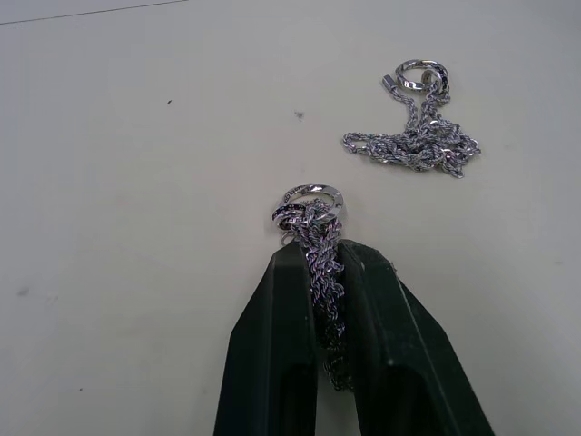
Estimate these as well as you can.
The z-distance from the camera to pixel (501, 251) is 10.2cm.
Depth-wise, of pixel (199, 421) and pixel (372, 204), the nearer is pixel (199, 421).
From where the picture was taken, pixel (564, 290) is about 9.5cm away.
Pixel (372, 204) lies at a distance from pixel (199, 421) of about 7.6cm.
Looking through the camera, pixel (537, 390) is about 8.2cm away.
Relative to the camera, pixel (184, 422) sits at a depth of 8.2cm.
